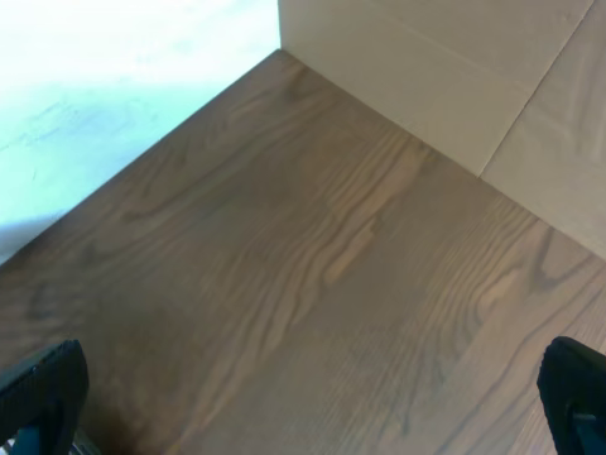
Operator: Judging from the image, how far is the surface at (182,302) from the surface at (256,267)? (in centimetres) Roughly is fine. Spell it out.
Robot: Eleven centimetres.
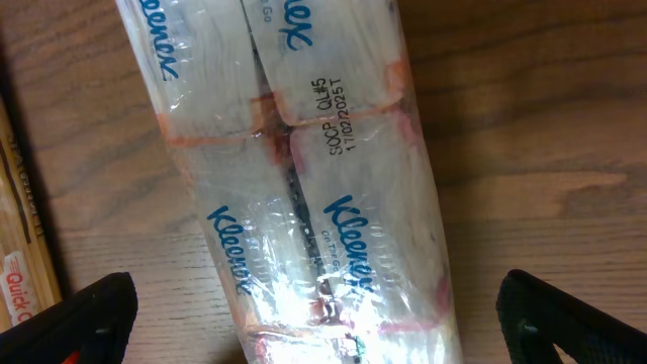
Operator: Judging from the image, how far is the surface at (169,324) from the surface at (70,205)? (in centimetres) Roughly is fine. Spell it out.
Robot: Eight centimetres.
